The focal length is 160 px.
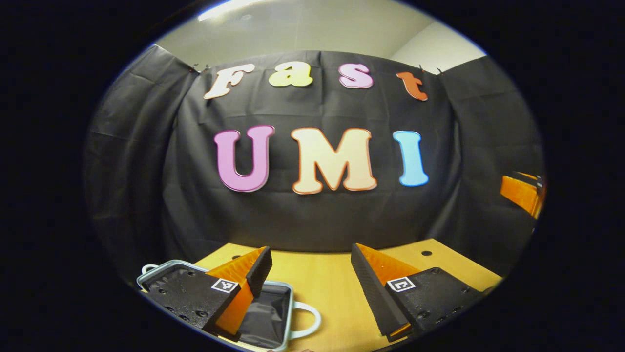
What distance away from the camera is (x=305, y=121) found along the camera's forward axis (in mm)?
634

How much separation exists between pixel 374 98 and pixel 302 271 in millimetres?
928

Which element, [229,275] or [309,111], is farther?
[309,111]

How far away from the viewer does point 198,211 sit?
656mm

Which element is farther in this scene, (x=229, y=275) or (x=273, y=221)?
(x=273, y=221)

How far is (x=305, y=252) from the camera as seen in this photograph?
64.8 cm

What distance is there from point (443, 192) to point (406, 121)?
1.516 feet

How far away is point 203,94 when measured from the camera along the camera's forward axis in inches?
25.66

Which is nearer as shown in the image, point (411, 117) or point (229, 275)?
point (229, 275)

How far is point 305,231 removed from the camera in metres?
0.64

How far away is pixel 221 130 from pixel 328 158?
0.53 meters

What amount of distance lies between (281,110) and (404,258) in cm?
90.8

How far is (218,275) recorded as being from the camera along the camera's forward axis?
0.238ft

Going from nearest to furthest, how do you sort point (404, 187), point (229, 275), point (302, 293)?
1. point (229, 275)
2. point (302, 293)
3. point (404, 187)

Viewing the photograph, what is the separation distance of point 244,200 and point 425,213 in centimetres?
86.6

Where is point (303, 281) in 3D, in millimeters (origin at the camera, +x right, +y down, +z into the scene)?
(-28, 395, 423)

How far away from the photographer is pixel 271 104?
2.110ft

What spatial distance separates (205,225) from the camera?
0.66 m

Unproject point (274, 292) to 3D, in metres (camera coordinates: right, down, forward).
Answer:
(-0.093, 0.326, 0.286)

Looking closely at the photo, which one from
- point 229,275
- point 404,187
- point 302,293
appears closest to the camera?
point 229,275

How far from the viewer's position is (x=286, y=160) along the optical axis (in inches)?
24.66

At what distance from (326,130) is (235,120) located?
437mm

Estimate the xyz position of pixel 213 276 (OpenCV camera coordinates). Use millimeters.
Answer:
(-63, 72, 66)
